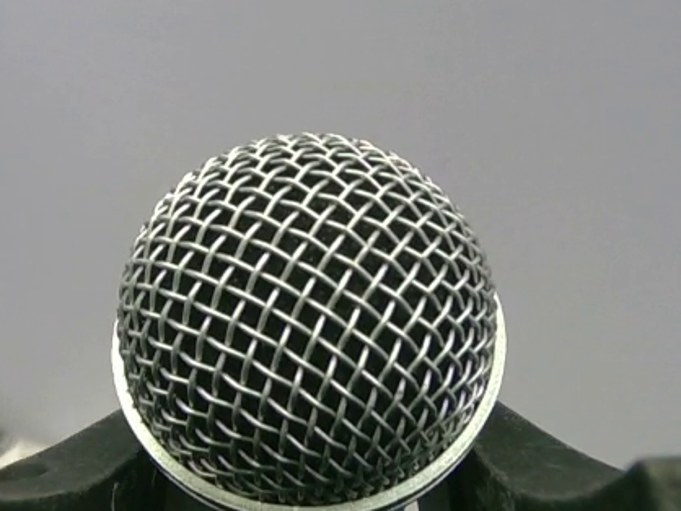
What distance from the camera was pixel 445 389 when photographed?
76mm

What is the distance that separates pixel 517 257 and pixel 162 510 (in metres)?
0.435

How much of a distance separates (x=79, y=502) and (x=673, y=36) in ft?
1.404

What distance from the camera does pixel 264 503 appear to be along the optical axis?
76 mm

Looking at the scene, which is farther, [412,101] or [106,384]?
[106,384]

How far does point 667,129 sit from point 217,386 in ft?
1.370

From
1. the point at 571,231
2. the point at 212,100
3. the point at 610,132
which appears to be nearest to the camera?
the point at 610,132

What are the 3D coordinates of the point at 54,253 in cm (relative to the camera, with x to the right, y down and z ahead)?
(-31.0, -0.2, 69.6)

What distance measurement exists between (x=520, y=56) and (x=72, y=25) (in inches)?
15.15

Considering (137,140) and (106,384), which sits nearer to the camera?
(137,140)

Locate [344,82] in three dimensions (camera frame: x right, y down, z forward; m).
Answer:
(0.003, -0.131, 0.485)

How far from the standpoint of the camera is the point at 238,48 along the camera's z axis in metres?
0.508

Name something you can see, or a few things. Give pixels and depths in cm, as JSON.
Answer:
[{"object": "microphone", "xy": [308, 321], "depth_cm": 7.0}]

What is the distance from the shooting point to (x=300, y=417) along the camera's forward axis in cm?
7.0

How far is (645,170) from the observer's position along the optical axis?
0.425 m

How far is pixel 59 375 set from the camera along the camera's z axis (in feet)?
2.572

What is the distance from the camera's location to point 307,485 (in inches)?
2.90

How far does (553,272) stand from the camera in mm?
481
